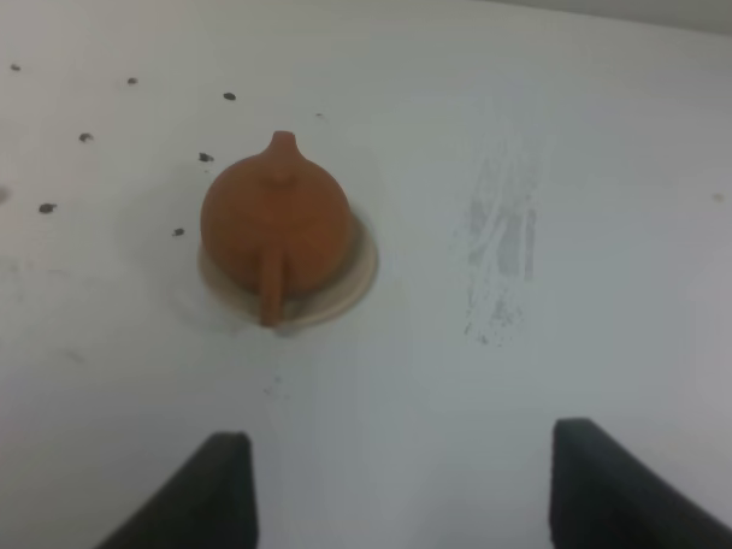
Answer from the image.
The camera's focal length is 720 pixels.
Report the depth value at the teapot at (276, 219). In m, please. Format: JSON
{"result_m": 0.396}
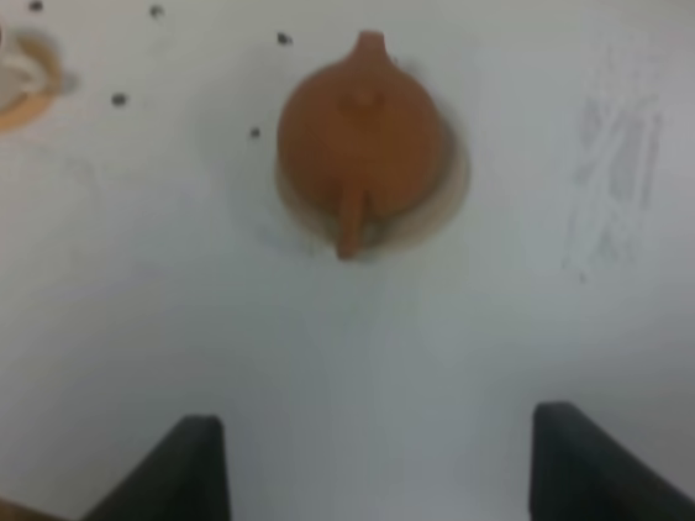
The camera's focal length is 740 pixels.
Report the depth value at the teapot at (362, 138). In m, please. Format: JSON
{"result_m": 0.362}
